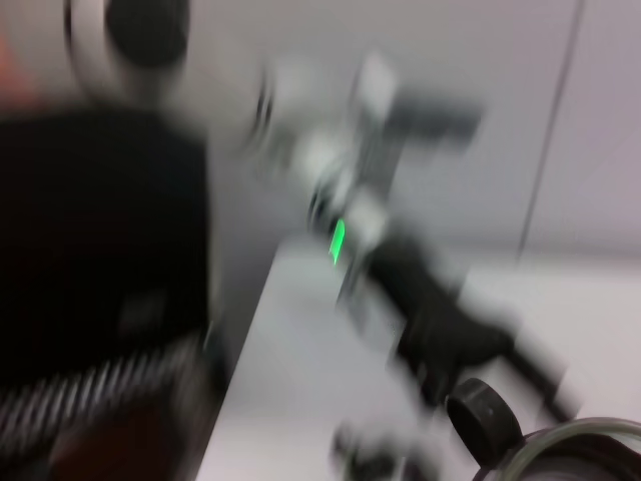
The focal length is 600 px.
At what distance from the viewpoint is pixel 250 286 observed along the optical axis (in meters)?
0.871

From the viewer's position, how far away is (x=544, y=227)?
76.6 cm

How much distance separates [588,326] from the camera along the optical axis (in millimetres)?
619

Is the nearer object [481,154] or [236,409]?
[236,409]

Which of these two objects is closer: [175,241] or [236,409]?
[236,409]

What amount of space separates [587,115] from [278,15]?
1.179ft

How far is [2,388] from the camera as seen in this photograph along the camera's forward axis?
2.065 ft

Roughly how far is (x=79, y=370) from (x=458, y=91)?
0.523 metres

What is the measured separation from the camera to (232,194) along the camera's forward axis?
0.813 meters

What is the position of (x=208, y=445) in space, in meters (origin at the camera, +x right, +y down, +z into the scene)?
(-0.099, 0.170, 0.512)

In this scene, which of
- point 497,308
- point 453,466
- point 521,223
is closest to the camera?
point 453,466

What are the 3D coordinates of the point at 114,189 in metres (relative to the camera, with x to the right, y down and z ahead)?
(-0.211, -0.052, 0.606)

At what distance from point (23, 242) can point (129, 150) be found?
0.453 ft

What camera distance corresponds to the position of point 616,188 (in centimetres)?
72.6

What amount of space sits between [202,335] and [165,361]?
0.056 meters

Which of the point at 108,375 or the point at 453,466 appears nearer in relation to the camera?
the point at 453,466

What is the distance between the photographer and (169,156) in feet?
1.968

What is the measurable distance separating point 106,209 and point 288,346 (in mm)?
228

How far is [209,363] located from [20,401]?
0.218 meters

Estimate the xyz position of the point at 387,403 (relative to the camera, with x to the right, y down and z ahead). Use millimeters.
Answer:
(53, 141, 534)

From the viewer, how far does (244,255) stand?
852mm

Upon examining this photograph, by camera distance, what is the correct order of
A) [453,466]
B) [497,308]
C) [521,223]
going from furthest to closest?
1. [521,223]
2. [497,308]
3. [453,466]

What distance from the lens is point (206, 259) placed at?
2.307 ft
